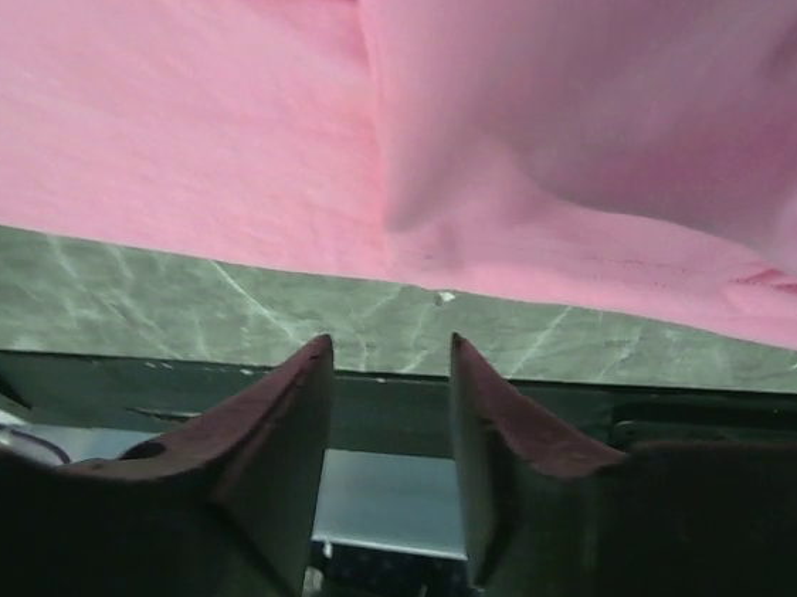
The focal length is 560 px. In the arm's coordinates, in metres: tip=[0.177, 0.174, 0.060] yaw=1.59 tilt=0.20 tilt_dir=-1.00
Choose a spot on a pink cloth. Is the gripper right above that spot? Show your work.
Pink cloth: pixel (372, 99)
Spot straight below the gripper: (420, 208)
Gap right in the image ≈ -0.013 m
Gap up in the image ≈ 0.038 m
Image right, in the arm's axes = (cos(yaw), sin(yaw)) = (cos(1.59), sin(1.59)) = (-0.019, 1.000)
Image up, in the arm's axes = (-sin(yaw), cos(yaw)) = (-1.000, -0.019)
Move = gap right · image right + gap up · image up = -0.013 · (-0.019, 1.000) + 0.038 · (-1.000, -0.019) = (-0.038, -0.014) m
Goal = tip + move = (0.177, 0.174) + (-0.038, -0.014) = (0.139, 0.160) m
Distance to move = √((-0.038)² + (-0.014)²) = 0.040 m
Lined up (within 0.02 m)? 0.040 ≥ 0.02, so no
